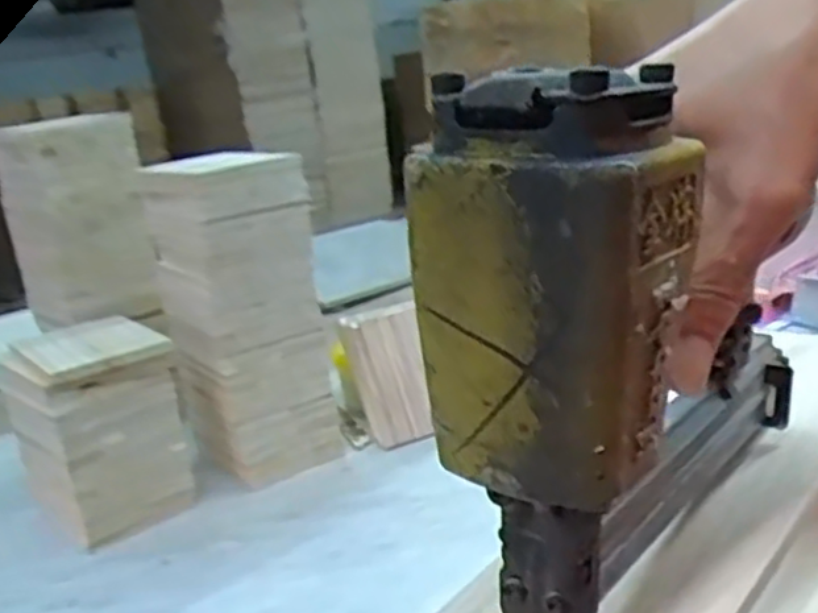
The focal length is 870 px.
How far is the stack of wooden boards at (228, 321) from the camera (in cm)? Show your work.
Opposite edges: (215, 152), (283, 479)
Physical span ~ 27.2 cm
Apparent span = sqrt((283 - 215)**2 + (479 - 152)**2) = 334 px
Depth = focal length * physical span / apparent span = 870 * 27.2 / 334 = 70.9 cm
